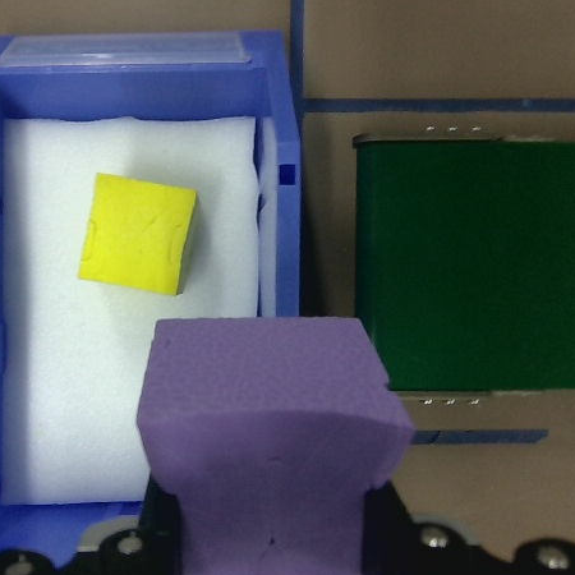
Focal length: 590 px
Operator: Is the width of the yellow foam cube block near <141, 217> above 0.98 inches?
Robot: Yes.
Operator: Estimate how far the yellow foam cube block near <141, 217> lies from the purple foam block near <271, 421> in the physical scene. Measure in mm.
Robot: ~227 millimetres.
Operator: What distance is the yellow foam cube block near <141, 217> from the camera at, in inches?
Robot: ~13.3 inches.
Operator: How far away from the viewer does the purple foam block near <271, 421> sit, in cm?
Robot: ~12.7 centimetres.
